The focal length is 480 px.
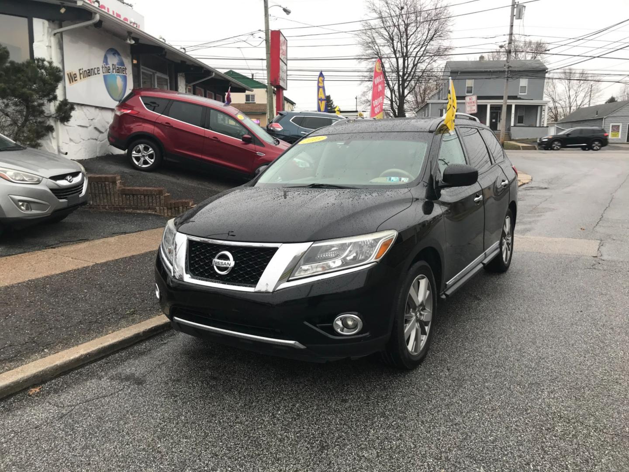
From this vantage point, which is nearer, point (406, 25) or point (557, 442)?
point (557, 442)

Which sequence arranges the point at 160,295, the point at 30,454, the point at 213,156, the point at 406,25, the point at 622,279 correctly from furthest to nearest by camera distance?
the point at 406,25 → the point at 213,156 → the point at 622,279 → the point at 160,295 → the point at 30,454

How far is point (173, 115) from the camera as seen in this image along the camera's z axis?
33.8 ft

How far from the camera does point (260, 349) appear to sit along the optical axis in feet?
9.33

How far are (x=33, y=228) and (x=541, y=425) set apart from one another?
280 inches

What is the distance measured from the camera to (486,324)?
4.25 m

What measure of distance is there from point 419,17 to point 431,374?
157 feet

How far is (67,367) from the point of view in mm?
3471

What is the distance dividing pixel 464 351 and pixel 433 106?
4964 centimetres

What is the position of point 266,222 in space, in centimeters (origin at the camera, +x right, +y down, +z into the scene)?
(-30, -9, 301)

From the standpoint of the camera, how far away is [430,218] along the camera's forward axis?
11.2ft

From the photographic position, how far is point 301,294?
2.71 m

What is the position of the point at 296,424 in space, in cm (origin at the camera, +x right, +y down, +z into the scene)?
(-10, 110, 277)

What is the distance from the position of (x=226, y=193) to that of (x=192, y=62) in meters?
13.2

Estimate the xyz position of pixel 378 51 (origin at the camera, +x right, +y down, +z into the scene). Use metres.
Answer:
(6.37, -18.24, 46.97)

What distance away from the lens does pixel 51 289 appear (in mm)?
4773

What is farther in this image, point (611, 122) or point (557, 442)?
point (611, 122)

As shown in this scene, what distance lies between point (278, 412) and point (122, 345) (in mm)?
1621

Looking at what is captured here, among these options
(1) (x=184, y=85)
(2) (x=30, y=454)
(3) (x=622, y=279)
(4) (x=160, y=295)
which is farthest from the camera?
(1) (x=184, y=85)

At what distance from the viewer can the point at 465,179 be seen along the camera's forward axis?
11.9 ft

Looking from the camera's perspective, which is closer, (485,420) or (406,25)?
(485,420)

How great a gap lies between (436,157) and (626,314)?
96.1 inches

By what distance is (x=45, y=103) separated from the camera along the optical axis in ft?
29.5
